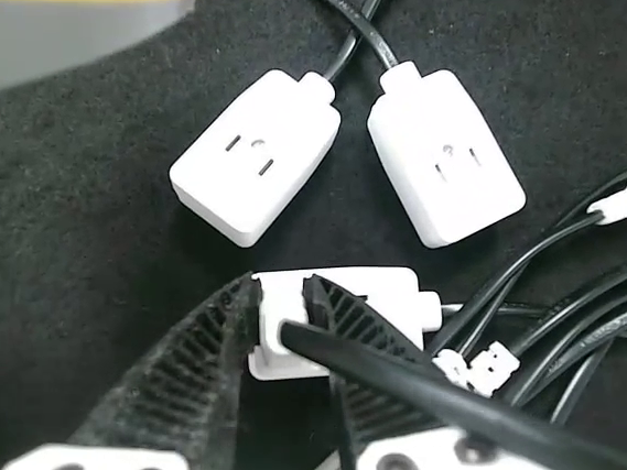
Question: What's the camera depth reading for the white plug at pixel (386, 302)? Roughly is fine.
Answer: 5 inches

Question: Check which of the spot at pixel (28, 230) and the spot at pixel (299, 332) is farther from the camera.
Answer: the spot at pixel (28, 230)

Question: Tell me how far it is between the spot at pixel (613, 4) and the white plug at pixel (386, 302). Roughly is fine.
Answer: 6 inches

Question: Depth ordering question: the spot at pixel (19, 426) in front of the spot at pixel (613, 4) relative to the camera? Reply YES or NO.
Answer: YES

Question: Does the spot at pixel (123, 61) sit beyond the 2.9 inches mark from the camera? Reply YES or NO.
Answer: YES

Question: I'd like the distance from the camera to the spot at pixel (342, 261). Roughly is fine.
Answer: 6 inches

